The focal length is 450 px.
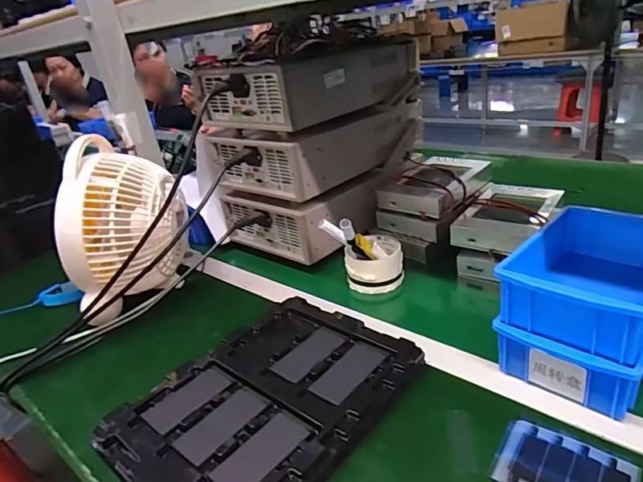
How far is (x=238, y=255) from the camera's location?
88.9cm

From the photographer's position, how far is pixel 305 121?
659 mm

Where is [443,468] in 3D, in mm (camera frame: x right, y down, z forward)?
(106, 198, 386)

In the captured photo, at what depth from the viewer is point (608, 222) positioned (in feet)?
1.69

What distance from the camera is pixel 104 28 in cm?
71.9

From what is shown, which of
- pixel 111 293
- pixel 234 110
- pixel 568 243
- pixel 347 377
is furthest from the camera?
pixel 234 110

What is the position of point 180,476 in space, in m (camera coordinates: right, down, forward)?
(-0.120, 0.203, 0.400)

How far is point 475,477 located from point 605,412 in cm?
14.2

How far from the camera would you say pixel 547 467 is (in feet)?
1.19

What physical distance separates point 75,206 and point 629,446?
687 mm

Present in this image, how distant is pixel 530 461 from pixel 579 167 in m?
0.83

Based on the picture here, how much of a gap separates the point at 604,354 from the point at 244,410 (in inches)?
13.41

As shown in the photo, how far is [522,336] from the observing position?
0.43 metres

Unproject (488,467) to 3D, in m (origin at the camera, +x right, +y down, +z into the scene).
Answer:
(0.144, 0.195, 0.379)

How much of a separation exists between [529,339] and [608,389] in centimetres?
7.8

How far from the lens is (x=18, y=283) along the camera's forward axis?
3.065 feet

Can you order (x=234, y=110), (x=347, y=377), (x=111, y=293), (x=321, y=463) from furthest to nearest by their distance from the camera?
1. (x=234, y=110)
2. (x=111, y=293)
3. (x=347, y=377)
4. (x=321, y=463)

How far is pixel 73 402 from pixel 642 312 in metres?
0.59

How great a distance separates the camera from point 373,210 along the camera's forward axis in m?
0.79

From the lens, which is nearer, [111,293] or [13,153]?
[111,293]

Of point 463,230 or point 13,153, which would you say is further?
point 13,153

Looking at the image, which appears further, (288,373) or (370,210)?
(370,210)

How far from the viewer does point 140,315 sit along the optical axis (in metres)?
0.68
